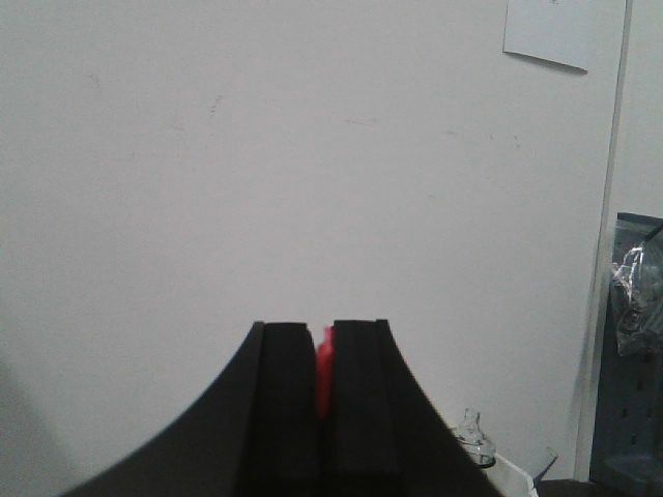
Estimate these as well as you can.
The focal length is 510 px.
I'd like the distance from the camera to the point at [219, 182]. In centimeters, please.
about 77.2 centimeters

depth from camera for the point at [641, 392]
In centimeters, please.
about 104.1 centimeters

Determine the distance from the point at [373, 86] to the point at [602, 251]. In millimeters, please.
about 578 millimeters

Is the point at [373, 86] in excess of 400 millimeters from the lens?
yes

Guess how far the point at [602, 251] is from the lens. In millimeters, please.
about 1024 millimeters

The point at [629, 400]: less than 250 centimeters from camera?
yes

